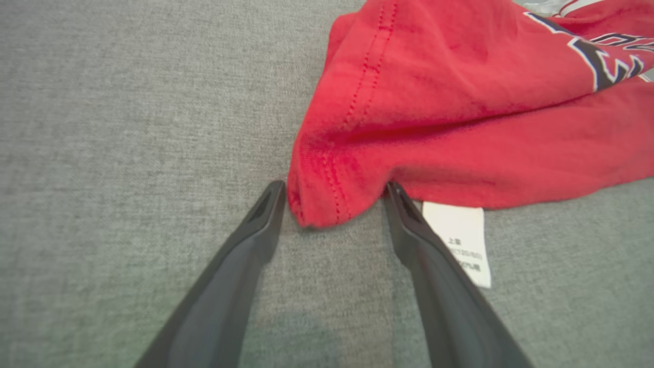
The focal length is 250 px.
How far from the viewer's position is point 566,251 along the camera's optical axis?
0.370ft

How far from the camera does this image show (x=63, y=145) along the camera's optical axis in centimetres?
8.5

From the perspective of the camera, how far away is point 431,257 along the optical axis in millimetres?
70

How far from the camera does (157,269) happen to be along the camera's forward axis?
7.5cm

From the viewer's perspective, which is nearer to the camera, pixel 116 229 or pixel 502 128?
pixel 116 229

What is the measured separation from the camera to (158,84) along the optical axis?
105 mm

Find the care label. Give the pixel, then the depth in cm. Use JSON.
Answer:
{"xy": [462, 240], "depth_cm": 10.1}

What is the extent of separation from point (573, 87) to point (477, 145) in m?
0.073

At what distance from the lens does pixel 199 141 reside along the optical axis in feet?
0.318

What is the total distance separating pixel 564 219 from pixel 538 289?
4.4 centimetres

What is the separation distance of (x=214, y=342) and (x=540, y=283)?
0.413ft

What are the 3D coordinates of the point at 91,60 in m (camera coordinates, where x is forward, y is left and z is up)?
(0.104, 0.103, 0.051)

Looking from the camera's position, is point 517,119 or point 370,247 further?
point 517,119

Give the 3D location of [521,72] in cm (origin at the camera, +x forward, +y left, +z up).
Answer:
(11.7, -9.4, 5.0)

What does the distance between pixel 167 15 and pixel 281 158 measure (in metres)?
0.105

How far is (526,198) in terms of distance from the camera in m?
0.116

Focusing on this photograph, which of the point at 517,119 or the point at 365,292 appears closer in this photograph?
the point at 365,292

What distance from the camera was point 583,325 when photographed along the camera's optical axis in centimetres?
10.0
